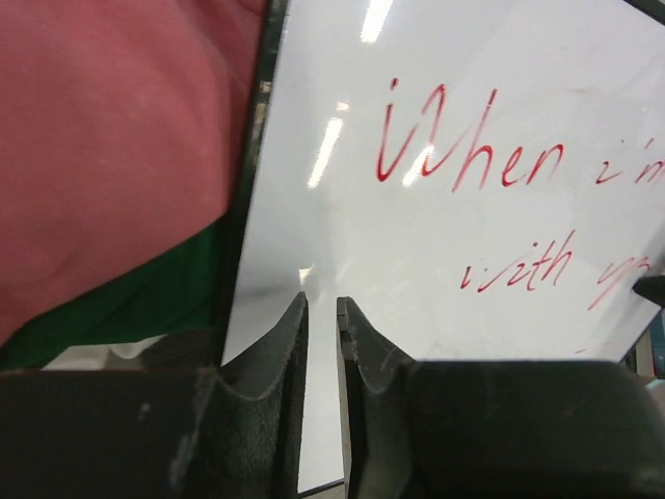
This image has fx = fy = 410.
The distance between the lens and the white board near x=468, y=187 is 17.4 centimeters.
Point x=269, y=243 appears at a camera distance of 14.5 centimeters.
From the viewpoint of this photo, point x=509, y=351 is 27.3 centimeters away.
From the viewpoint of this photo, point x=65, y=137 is 9.7 centimeters away.
